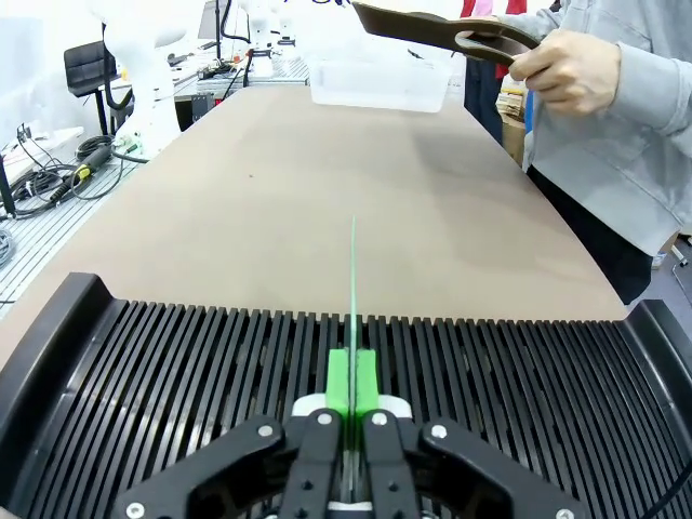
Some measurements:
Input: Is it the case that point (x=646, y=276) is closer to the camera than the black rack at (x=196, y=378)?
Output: no
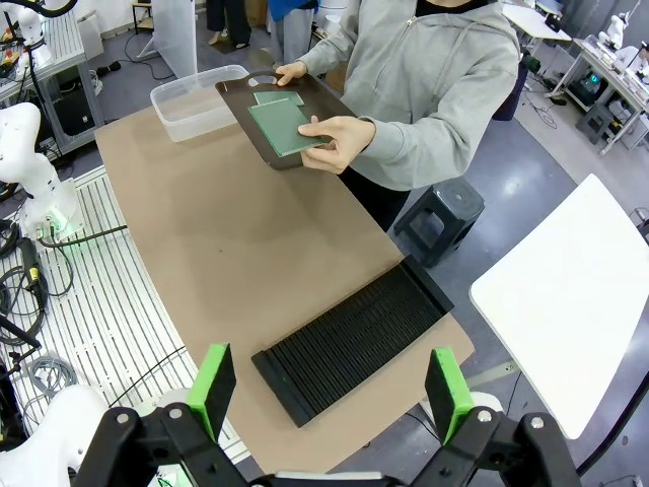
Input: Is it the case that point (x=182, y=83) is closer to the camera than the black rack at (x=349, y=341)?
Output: no
